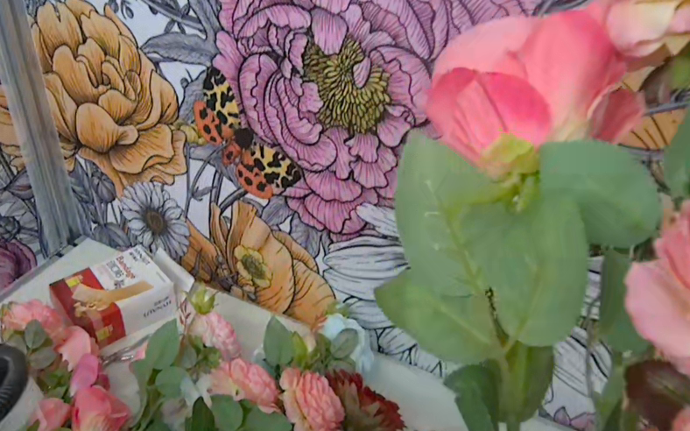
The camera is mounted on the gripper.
Need the farther of the point at column 360, row 311 and the point at column 425, row 208 from the camera. Reply in plain English.
My answer is the point at column 360, row 311.

Please tell me the depth of the point at column 143, row 52 as seen from the camera. Reply in plain English.
Approximately 26.6 in.

Between the point at column 35, row 5 and the point at column 373, row 88, what's closest to the camera? Reply in plain English.
The point at column 373, row 88 is closer.

What's the depth of the point at column 268, row 90 in this frame? Reply in plain English.
The camera is 24.9 in from the point at column 268, row 90.

